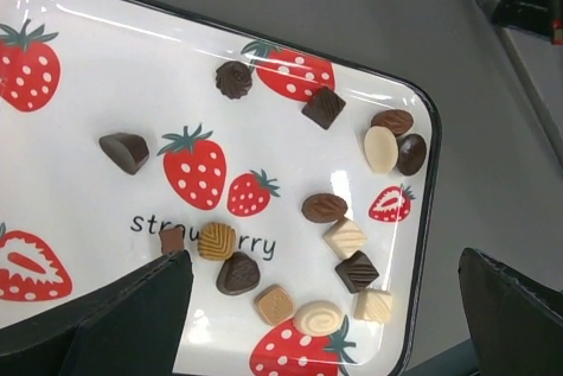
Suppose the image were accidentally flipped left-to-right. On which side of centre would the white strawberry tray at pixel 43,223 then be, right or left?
right

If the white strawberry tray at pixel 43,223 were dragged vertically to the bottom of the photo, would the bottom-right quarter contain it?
no

